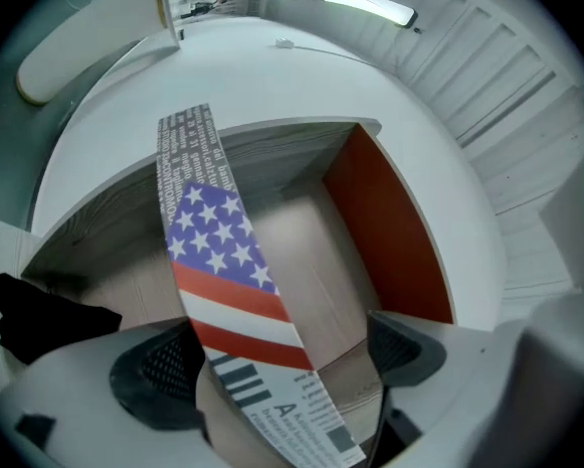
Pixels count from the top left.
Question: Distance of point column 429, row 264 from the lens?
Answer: 144 mm

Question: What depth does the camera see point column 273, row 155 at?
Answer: 167 mm

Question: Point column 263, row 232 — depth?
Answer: 233 mm

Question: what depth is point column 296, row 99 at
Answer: 381 mm

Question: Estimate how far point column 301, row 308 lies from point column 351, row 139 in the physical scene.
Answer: 254 mm

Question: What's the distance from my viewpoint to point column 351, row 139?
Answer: 184 mm

